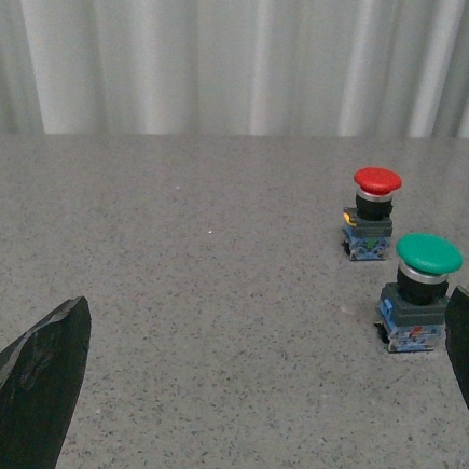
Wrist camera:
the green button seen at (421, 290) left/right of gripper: right
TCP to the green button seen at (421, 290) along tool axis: 12.7 centimetres
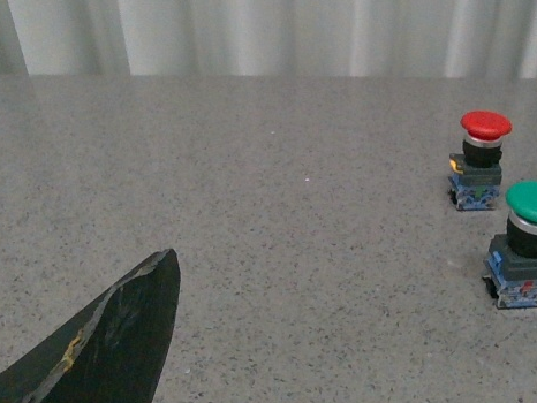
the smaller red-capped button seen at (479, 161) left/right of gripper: right
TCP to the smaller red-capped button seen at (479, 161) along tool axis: 23.2 centimetres
